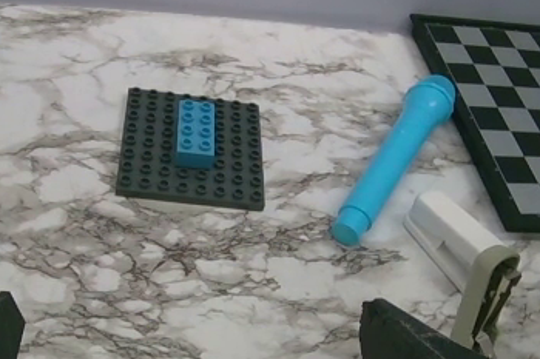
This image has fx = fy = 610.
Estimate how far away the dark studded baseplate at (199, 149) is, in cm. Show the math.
Actual span: about 12.4 cm
Opposite edges: (122, 141), (260, 156)
Span in the image = sqrt((260 - 122)^2 + (156 - 141)^2) = 139 px
Depth = focal length * actual span / span in the image = 610 * 12.4 / 139 = 54.4 cm
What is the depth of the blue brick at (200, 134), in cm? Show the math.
Actual span: about 3.2 cm
Opposite edges: (178, 133), (215, 135)
Span in the image = sqrt((215 - 178)^2 + (135 - 133)^2) = 37 px
Depth = focal length * actual span / span in the image = 610 * 3.2 / 37 = 52.8 cm
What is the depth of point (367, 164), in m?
0.584
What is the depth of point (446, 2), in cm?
71.4
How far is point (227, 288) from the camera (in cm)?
47.6
